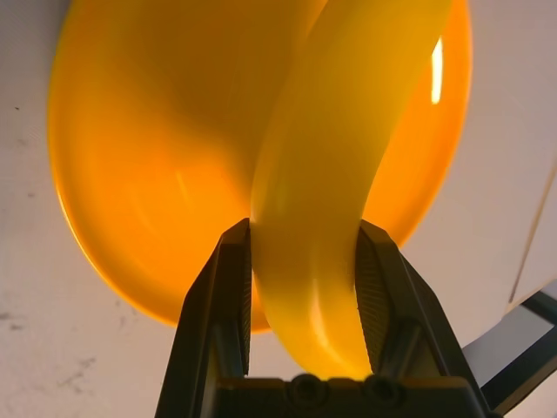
camera distance: the spot at pixel (410, 68) less than the spot at pixel (425, 165)? (yes/no) -> Yes.
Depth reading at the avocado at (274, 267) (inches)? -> Not in the image.
Check whether the camera can see a yellow plate. (yes/no) -> Yes.
